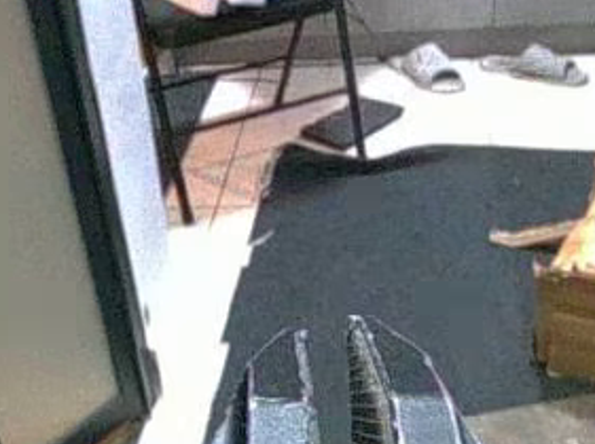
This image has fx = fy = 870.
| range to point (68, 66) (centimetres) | 98 |
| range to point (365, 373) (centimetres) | 9 |
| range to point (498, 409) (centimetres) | 121 |
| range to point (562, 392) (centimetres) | 124 |
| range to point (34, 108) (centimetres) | 96 |
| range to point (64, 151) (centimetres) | 101 |
